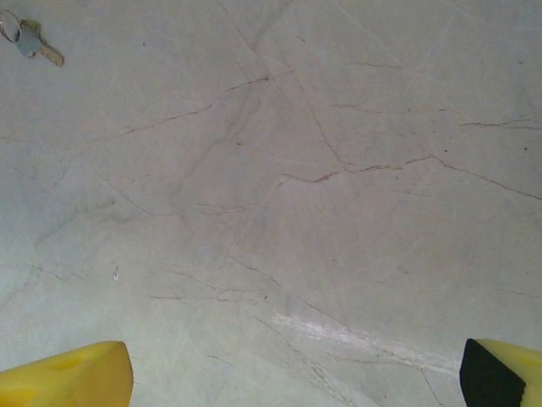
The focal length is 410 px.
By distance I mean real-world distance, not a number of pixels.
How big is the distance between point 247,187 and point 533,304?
5.07 inches

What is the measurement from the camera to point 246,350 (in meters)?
0.211

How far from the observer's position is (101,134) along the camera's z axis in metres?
0.257

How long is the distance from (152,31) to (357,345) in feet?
0.633

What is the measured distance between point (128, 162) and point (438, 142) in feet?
0.575

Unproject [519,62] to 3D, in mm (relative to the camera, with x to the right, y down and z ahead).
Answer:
(85, -48, 134)

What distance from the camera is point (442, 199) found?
0.498 feet

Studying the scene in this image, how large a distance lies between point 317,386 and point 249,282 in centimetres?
5.9

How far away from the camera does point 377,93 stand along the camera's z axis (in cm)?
16.1

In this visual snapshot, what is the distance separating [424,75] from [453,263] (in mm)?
72

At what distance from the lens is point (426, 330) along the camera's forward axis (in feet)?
0.524

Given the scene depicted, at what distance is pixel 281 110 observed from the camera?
0.186 m

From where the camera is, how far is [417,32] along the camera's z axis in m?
0.151

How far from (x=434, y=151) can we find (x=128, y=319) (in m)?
0.209

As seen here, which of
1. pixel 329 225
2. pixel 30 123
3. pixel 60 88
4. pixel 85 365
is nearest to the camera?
pixel 85 365

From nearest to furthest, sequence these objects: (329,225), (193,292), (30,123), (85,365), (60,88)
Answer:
(85,365) → (329,225) → (193,292) → (60,88) → (30,123)

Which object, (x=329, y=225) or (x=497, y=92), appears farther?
(x=329, y=225)

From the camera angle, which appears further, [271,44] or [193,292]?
[193,292]

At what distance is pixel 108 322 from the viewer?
27.3 cm

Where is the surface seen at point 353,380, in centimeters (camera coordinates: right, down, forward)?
(3.7, 8.0, 18.0)

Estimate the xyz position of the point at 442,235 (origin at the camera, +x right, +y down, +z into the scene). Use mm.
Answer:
(66, 12, 153)

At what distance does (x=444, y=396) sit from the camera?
0.519 ft

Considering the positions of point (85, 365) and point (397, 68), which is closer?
point (85, 365)
